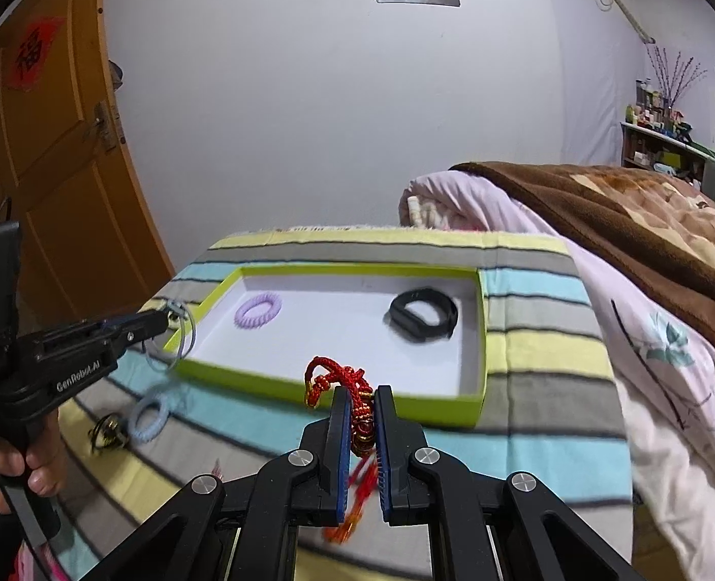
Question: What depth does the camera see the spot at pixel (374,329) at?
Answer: 28.8 cm

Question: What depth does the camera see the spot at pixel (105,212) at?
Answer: 83.4 cm

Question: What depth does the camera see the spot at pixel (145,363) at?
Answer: 29.4 cm

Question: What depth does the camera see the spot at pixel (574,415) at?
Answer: 17.1 cm

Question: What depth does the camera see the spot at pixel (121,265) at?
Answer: 95.5 cm

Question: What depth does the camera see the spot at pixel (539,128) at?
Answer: 132.1 cm

